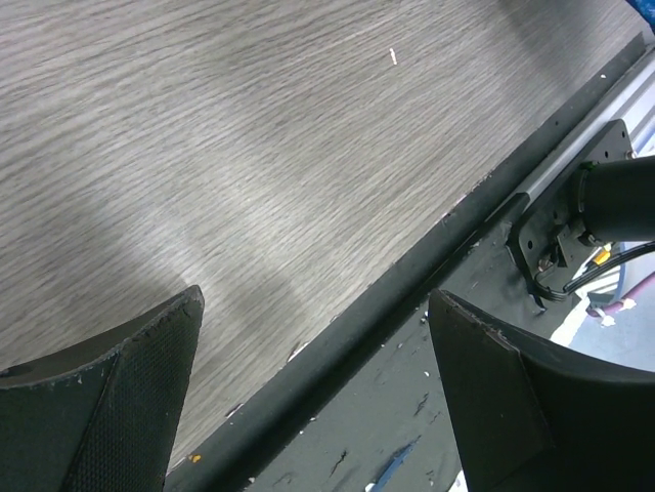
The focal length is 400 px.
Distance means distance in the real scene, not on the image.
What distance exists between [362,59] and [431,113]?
5.5cm

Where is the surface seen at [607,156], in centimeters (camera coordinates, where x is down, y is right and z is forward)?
(-7.9, 24.1, 34.4)

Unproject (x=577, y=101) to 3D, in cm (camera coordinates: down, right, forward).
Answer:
(-12.5, 21.3, 33.9)

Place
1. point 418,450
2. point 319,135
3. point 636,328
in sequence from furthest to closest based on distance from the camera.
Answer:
point 636,328, point 418,450, point 319,135

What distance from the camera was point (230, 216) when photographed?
173mm

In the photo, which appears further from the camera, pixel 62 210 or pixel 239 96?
pixel 239 96

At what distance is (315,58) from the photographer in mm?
196

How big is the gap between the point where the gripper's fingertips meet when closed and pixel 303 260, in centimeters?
4.5

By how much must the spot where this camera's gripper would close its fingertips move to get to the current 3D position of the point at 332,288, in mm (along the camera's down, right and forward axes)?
(2, 5, 51)

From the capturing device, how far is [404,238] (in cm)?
22.7

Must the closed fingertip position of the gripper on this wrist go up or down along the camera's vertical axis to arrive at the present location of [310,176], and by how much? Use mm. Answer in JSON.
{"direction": "up", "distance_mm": 53}

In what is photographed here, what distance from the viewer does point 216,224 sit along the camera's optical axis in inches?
6.67

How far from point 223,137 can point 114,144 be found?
0.043 meters

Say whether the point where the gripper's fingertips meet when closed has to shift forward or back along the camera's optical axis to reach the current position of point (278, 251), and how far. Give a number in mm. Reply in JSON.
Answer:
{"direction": "forward", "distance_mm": 36}

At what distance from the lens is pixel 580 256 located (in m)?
0.312

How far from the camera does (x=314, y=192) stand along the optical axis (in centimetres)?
19.6

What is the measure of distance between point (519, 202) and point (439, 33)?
0.417 ft

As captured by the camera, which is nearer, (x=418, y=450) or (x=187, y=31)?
(x=187, y=31)

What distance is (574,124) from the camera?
13.45 inches

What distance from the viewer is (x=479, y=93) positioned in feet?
0.868

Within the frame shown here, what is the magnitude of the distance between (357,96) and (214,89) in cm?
7.6

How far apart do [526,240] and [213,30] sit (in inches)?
9.13

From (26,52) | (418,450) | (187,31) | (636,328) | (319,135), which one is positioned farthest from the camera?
(636,328)

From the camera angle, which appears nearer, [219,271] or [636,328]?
[219,271]

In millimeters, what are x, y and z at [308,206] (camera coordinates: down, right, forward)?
(-20, -10, 194)

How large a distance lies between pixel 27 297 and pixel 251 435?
0.358ft

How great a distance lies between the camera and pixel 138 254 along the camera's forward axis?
0.502 ft
